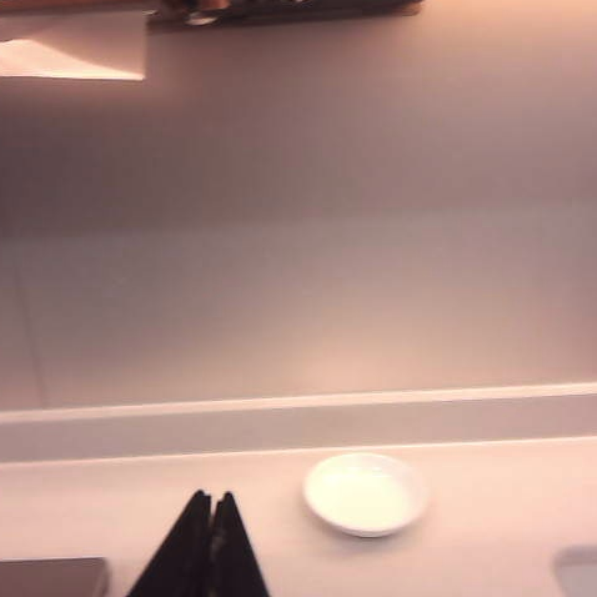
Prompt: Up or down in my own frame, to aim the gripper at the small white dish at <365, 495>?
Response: Move the gripper down.

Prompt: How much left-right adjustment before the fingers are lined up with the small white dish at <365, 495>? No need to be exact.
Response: Looks like 0.09 m to the right.

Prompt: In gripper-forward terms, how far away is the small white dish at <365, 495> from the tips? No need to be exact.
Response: Close to 0.27 m.

